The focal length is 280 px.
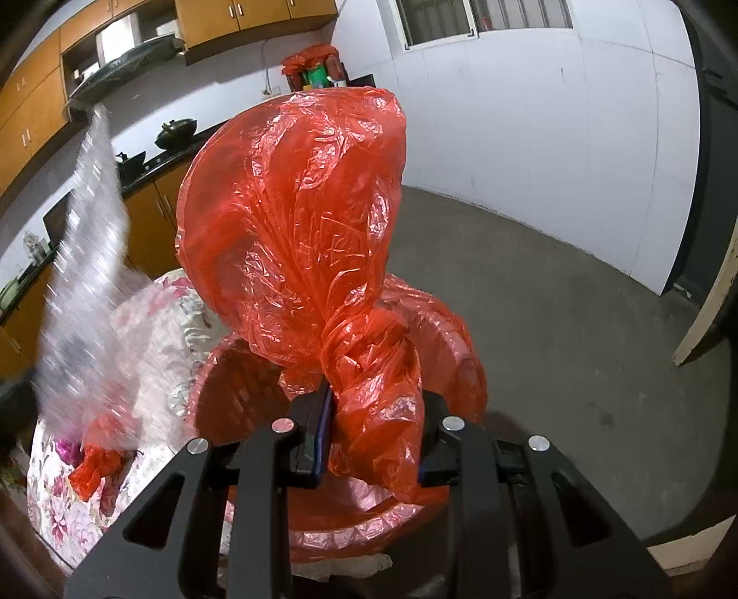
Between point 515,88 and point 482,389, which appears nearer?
point 482,389

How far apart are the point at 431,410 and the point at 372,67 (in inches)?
83.45

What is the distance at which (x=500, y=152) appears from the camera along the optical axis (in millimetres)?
1138

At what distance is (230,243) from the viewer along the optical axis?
3.73 inches

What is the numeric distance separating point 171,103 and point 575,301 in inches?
104.67

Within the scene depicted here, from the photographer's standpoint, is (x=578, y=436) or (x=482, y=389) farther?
(x=578, y=436)

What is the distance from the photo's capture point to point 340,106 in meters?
0.093

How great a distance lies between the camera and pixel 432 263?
1.180 meters

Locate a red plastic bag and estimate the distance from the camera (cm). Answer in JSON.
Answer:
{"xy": [294, 221], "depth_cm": 9.1}

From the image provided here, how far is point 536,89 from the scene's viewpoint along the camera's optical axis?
0.768 m

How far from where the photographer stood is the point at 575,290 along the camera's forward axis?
86.5cm

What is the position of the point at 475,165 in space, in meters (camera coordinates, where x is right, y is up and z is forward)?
(0.575, 0.718, 1.320)

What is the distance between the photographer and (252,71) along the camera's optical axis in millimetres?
1513

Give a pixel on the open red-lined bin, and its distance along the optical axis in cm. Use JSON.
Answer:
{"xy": [443, 323], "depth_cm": 26.2}

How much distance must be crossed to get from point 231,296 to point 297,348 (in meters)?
0.033

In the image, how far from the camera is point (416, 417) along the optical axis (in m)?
0.077

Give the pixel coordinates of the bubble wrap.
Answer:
[87, 276]

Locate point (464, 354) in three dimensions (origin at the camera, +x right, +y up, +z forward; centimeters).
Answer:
(8.1, -4.6, 22.9)

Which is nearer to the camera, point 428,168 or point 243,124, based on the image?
point 243,124

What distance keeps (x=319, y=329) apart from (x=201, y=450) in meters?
0.058
